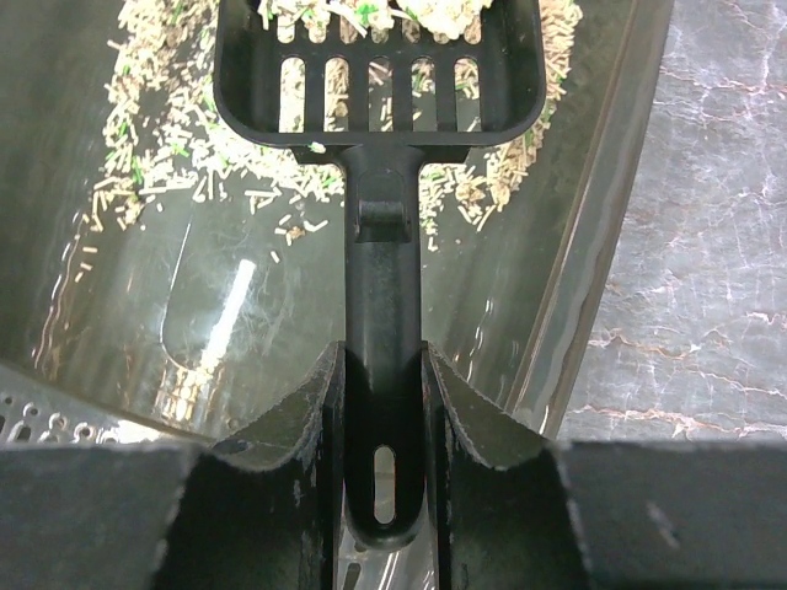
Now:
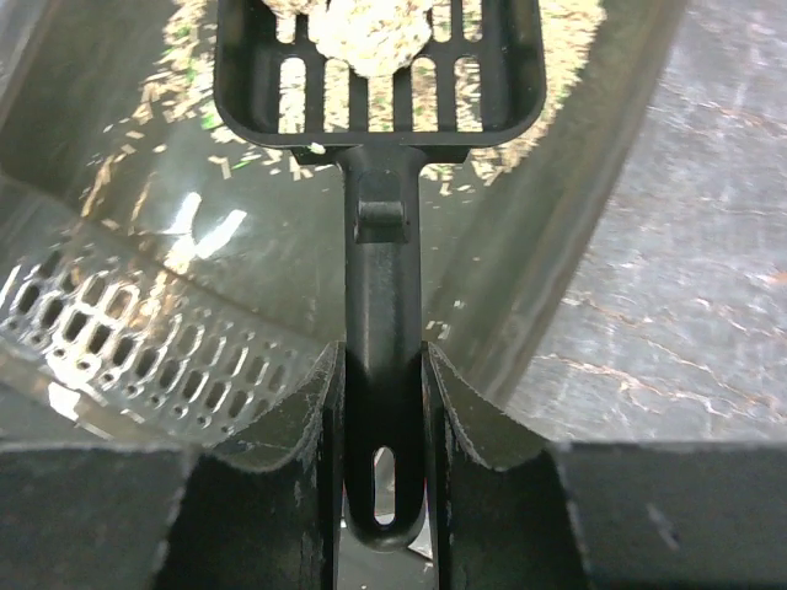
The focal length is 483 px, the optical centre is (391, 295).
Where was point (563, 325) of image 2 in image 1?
[594, 371]
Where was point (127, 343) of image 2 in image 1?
hidden
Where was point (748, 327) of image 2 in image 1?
out of view
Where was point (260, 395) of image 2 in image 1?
hidden
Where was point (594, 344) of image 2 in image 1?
[634, 387]
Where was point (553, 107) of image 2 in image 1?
[542, 126]
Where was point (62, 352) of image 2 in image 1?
hidden
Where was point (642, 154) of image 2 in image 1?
[656, 158]
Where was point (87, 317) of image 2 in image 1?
hidden
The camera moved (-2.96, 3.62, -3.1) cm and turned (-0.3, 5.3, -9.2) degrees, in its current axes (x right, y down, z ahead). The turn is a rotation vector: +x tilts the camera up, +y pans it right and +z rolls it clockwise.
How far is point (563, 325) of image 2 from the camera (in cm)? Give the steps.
In image 1: (594, 371)
Lens distortion: small
Without the rotation = (594, 371) rotated by (0.3, -5.3, 9.2) degrees = (529, 393)
Disparity in y = 393 - 325 = 68 px
Pixels from centre = 393 - 295 = 98 px
Depth = (focal length × move down - pixels from centre × move ahead) / disparity = (483 × 3.62 - 98 × (-3.1)) / 68 = (1748.46 - (-303.8)) / 68 = 2052.26 / 68 = 30.2 cm
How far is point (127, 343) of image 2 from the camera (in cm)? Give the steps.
In image 1: hidden, so can't triangulate
Depth ≈ 19.3 cm
